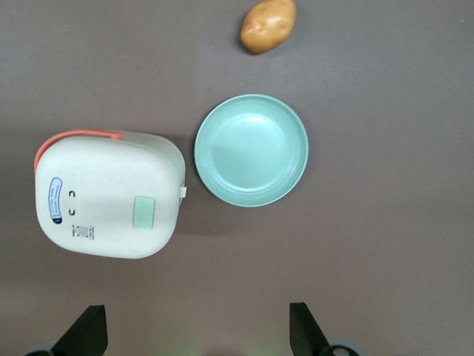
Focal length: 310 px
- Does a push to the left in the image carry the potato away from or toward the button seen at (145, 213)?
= toward
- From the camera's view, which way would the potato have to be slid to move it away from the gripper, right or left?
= right
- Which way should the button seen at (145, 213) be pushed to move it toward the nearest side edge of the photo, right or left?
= left
